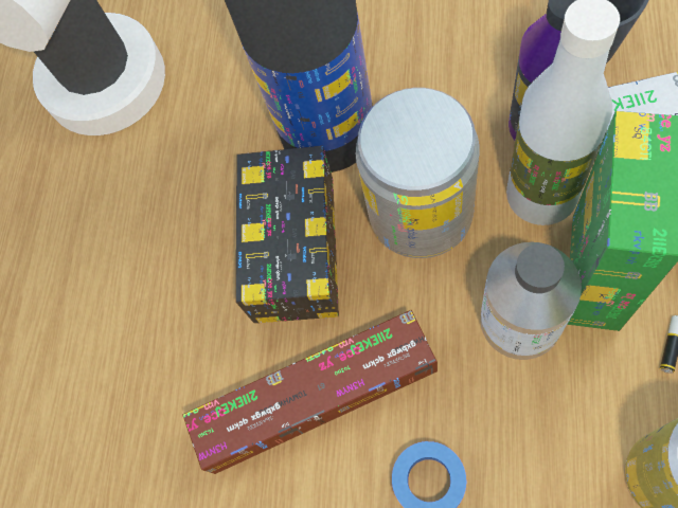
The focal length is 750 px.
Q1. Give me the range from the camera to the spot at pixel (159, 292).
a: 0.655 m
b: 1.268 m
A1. a

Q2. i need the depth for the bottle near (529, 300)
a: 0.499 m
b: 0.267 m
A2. a

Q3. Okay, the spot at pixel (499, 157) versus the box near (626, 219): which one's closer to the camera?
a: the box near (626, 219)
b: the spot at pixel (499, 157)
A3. a

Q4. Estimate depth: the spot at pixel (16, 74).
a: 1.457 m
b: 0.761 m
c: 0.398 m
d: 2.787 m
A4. b

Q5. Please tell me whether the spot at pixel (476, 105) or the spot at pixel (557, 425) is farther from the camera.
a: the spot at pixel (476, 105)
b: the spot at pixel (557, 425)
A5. a

